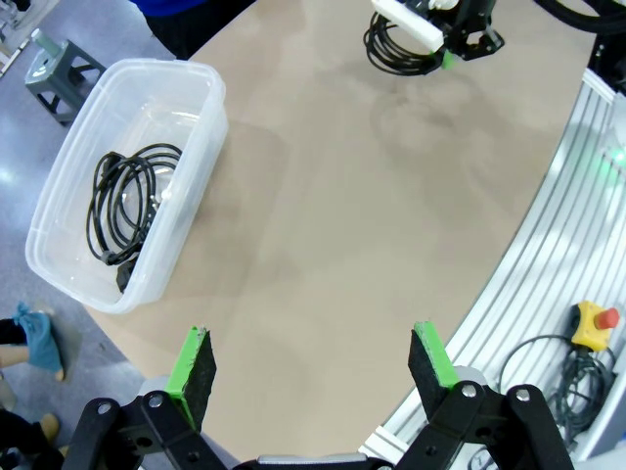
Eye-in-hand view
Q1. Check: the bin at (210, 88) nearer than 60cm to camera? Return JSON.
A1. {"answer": true}

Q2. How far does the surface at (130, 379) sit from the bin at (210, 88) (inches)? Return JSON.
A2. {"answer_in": 54.5}

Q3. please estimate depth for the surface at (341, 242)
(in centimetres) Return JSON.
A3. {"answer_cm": 46.5}

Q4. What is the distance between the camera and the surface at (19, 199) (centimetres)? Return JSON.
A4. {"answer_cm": 157.6}

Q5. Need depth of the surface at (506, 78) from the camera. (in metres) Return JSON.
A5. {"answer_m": 0.502}

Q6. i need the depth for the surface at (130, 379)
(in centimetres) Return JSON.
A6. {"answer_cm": 132.6}

